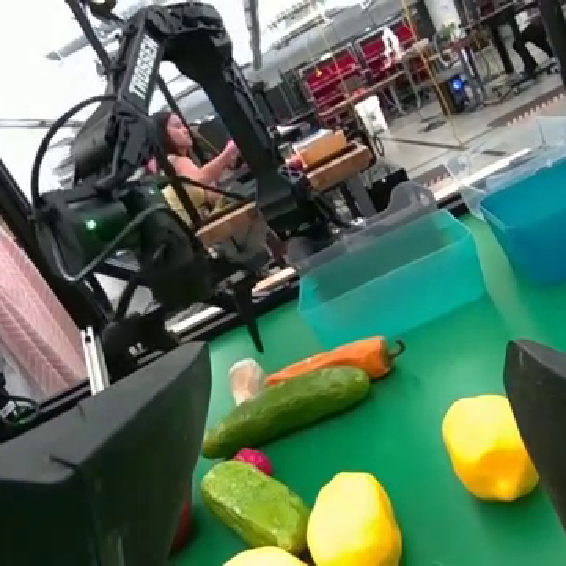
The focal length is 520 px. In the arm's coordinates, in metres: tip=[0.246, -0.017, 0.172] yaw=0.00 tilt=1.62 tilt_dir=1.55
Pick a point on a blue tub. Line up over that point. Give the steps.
Blue tub: pixel (400, 282)
Going straight down, the gripper lands: below the picture
Error right in the picture ~ 0.033 m
Error up in the picture ~ 0.418 m
Picture right, in the arm's axes = (cos(yaw), sin(yaw)) = (cos(0.00), sin(0.00)) = (1.000, 0.000)
Picture up, in the arm's axes = (-sin(yaw), cos(yaw)) = (0.000, 1.000)
Move = error right * picture right + error up * picture up = 0.033 * (1.000, 0.000) + 0.418 * (0.000, 1.000) = (0.033, 0.418) m
Goal = tip + move = (0.246, -0.017) + (0.033, 0.418) = (0.279, 0.401) m
Distance to move = sqrt(0.033**2 + 0.418**2) = 0.419 m
Lined up before moving (within 0.02 m)? 0.419 >= 0.02, so no
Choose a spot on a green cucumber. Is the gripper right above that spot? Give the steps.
Green cucumber: pixel (319, 393)
Going straight down, the gripper lands: below the picture
Error right in the picture ~ -0.074 m
Error up in the picture ~ 0.308 m
Picture right, in the arm's axes = (cos(yaw), sin(yaw)) = (cos(0.00), sin(0.00)) = (1.000, 0.000)
Picture up, in the arm's axes = (-sin(yaw), cos(yaw)) = (0.000, 1.000)
Move = error right * picture right + error up * picture up = -0.074 * (1.000, 0.000) + 0.308 * (0.000, 1.000) = (-0.074, 0.308) m
Goal = tip + move = (0.246, -0.017) + (-0.074, 0.308) = (0.172, 0.291) m
Distance to move = sqrt((-0.074)**2 + 0.308**2) = 0.317 m
Lined up (within 0.02 m)? 0.317 >= 0.02, so no
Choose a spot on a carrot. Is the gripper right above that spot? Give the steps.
Carrot: pixel (363, 354)
Going straight down, the gripper lands: below the picture
Error right in the picture ~ -0.028 m
Error up in the picture ~ 0.347 m
Picture right, in the arm's axes = (cos(yaw), sin(yaw)) = (cos(0.00), sin(0.00)) = (1.000, 0.000)
Picture up, in the arm's axes = (-sin(yaw), cos(yaw)) = (0.000, 1.000)
Move = error right * picture right + error up * picture up = -0.028 * (1.000, 0.000) + 0.347 * (0.000, 1.000) = (-0.028, 0.347) m
Goal = tip + move = (0.246, -0.017) + (-0.028, 0.347) = (0.218, 0.330) m
Distance to move = sqrt((-0.028)**2 + 0.347**2) = 0.348 m
Lined up (within 0.02 m)? 0.348 >= 0.02, so no
